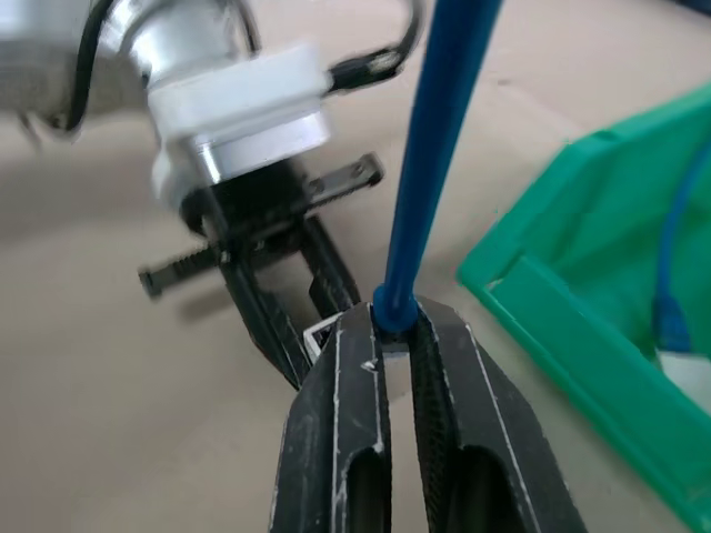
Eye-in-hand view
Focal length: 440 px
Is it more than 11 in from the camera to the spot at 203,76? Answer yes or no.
no

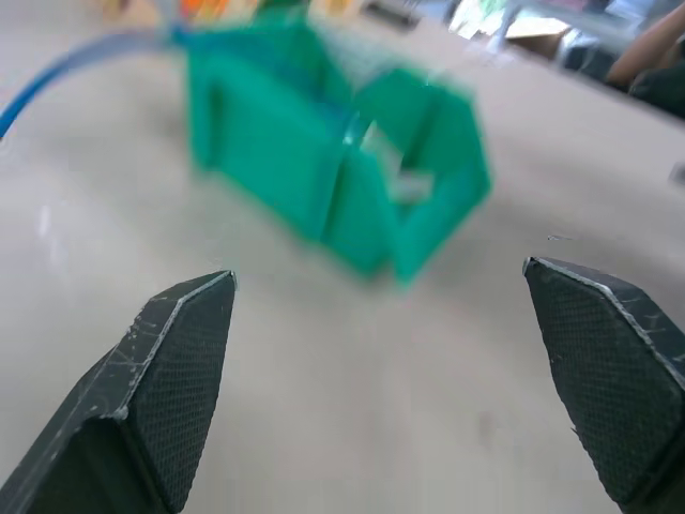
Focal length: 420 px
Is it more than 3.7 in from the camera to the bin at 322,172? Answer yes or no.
yes

